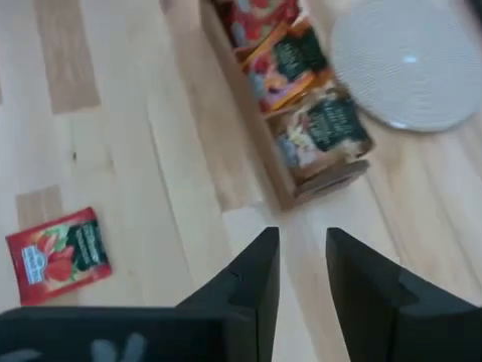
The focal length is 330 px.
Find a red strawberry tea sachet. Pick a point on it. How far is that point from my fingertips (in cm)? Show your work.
Where the fingertips would meet: at (303, 238), depth ≈ 10.9 cm
Red strawberry tea sachet: at (59, 257), depth ≈ 28.6 cm
Forward = object depth − fingertip depth = 28.6 − 10.9 = 17.7 cm
Right of the fingertips ≈ -19.7 cm
Down from the fingertips ≈ 4.7 cm
Straight-line distance = √(forward² + right² + down²) = √(17.7² + (-19.7)² + 4.7²) = 26.9 cm
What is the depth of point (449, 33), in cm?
41.5
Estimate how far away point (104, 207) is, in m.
0.308
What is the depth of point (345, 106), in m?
0.291
